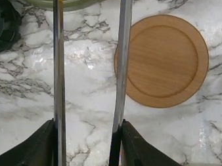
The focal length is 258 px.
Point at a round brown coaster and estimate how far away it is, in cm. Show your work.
Pixel: (167, 60)
Opposite edges: (165, 107), (171, 16)
Size in the image = sqrt((171 - 165)**2 + (107 - 16)**2) = 91 px
Actual size ~ 8.8 cm
Distance from the camera = focal length * actual size / size in the image = 258 * 8.8 / 91 = 24.9 cm
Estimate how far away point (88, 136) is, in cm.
27.9
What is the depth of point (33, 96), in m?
0.283
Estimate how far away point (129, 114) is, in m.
0.268
